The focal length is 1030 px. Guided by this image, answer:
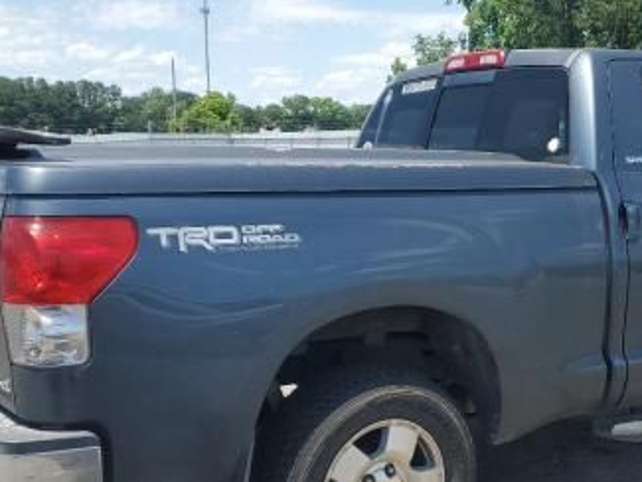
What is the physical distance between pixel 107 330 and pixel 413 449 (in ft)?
3.97

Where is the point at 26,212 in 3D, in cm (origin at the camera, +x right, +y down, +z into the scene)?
(-81, -7, 300)

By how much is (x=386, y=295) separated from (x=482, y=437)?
92 cm

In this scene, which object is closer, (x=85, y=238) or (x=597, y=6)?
(x=85, y=238)

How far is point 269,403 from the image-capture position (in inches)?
143

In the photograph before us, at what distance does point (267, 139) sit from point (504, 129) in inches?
1208

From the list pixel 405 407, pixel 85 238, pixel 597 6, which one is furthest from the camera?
pixel 597 6

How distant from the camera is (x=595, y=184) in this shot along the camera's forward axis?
157 inches

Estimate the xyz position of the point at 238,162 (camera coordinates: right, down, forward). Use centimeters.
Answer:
(-26, -25, 341)

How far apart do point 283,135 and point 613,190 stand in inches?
1235

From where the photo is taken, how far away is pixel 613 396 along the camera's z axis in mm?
4072

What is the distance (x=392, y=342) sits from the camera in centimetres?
380

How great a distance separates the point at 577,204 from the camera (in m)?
3.92

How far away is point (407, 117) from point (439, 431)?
2160 millimetres

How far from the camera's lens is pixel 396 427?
3.57 metres

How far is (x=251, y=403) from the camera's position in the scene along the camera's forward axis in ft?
10.6

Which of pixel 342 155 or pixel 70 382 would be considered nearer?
pixel 70 382

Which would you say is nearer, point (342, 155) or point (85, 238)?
point (85, 238)

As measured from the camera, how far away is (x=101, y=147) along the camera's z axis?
3.84 m

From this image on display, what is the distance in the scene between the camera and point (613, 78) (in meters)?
4.26

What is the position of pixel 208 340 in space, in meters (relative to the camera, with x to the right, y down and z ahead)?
(-0.34, 0.30, 3.14)

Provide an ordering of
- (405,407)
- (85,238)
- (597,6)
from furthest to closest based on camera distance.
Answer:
1. (597,6)
2. (405,407)
3. (85,238)

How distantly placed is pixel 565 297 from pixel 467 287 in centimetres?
48
